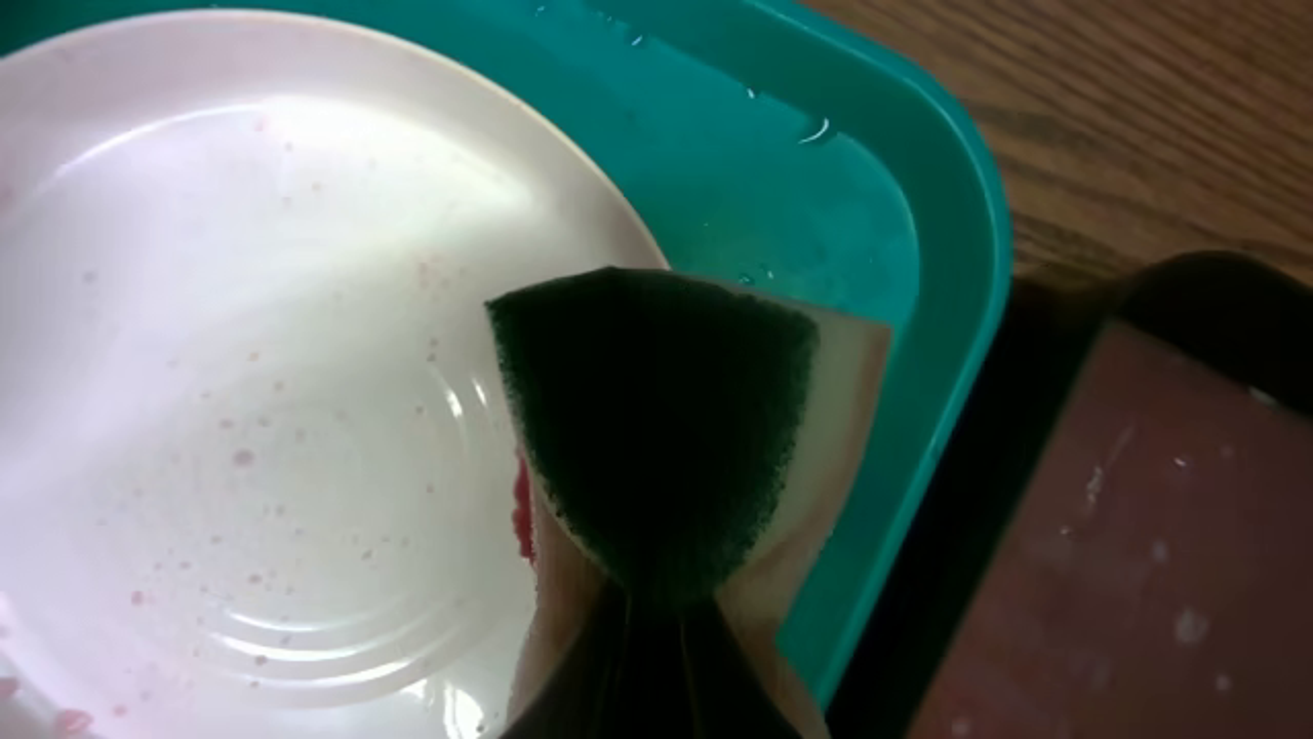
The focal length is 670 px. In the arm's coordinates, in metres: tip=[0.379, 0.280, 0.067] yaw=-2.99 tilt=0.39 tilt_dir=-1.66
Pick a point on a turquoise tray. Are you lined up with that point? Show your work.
Turquoise tray: pixel (790, 152)
Spot straight below the gripper: (625, 499)
Gap right in the image ≈ 0.040 m
Gap up in the image ≈ 0.083 m
Image right, in the arm's axes = (cos(yaw), sin(yaw)) = (cos(-2.99), sin(-2.99)) = (-0.989, -0.151)
Image up, in the arm's axes = (-sin(yaw), cos(yaw)) = (0.151, -0.989)
Move = gap right × image right + gap up × image up = 0.040 × (-0.989, -0.151) + 0.083 × (0.151, -0.989) = (-0.027, -0.088) m
New position = tip + move = (0.379, 0.280) + (-0.027, -0.088) = (0.352, 0.192) m
Length of the move = √((-0.027)² + (-0.088)²) = 0.092 m
Lined up (within 0.02 m)? 0.092 ≥ 0.02, so no
